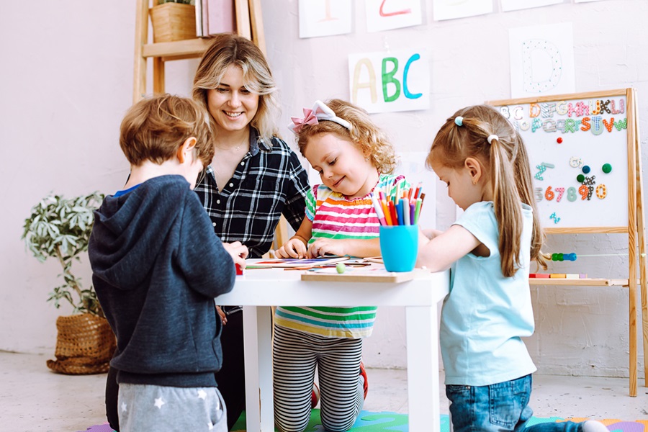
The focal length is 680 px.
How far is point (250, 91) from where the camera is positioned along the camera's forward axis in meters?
1.86

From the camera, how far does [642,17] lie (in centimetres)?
232

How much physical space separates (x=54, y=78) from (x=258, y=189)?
166 centimetres

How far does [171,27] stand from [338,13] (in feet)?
2.13

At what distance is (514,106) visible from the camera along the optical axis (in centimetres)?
236

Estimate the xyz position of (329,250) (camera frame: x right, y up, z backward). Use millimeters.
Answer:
(12, -78, -1547)

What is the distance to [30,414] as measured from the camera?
2.16 metres

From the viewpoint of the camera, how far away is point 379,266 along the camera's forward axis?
1288 millimetres

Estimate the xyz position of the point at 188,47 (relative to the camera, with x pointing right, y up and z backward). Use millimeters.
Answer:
(-507, 628, -2529)

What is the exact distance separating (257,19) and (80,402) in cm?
151

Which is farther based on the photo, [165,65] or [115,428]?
[165,65]

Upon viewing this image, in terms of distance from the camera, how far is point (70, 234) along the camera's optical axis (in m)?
2.71

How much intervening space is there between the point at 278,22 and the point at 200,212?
1.81m

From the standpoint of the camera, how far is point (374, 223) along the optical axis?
168 centimetres

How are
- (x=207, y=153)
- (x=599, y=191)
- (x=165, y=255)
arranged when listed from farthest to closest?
(x=599, y=191)
(x=207, y=153)
(x=165, y=255)

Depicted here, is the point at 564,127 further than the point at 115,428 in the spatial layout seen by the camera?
Yes

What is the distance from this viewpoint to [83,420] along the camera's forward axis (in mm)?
2074

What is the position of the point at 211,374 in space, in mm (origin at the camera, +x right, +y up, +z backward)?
(-193, -271, -1160)

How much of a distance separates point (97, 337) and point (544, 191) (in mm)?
1799

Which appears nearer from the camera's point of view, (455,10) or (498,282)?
(498,282)

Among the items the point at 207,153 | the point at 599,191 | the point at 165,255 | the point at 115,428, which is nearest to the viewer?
the point at 165,255

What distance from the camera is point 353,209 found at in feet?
5.57

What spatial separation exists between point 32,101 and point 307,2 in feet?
4.63
